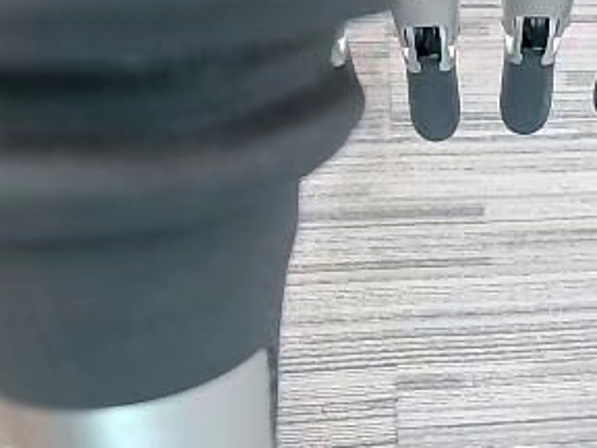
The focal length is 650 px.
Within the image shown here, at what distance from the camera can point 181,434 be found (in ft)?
0.205

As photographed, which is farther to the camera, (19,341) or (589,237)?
(589,237)

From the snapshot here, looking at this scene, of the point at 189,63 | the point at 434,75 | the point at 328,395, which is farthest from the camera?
the point at 328,395

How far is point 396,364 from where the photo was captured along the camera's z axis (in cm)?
52.9

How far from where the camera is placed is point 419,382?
516mm

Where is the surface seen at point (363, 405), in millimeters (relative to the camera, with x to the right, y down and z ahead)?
(52, 146, 511)

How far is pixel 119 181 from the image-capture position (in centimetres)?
5.4

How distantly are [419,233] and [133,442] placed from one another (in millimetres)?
556

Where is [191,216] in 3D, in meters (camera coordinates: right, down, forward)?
(-0.009, 0.000, 0.056)

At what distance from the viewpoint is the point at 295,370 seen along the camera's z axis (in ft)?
1.765

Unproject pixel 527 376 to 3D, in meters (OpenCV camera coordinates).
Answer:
(0.187, 0.124, 0.507)

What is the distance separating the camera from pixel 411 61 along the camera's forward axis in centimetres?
17.2

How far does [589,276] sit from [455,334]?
13.6 centimetres

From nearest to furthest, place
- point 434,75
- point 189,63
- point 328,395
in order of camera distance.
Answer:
point 189,63 < point 434,75 < point 328,395

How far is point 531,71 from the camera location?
0.170 m

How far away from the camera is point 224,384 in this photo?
6.3 cm

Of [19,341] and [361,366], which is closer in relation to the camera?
[19,341]

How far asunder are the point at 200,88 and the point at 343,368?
0.498m

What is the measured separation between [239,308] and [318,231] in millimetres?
556

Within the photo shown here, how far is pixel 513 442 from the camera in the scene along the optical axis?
18.76 inches

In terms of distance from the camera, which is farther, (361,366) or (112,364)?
(361,366)
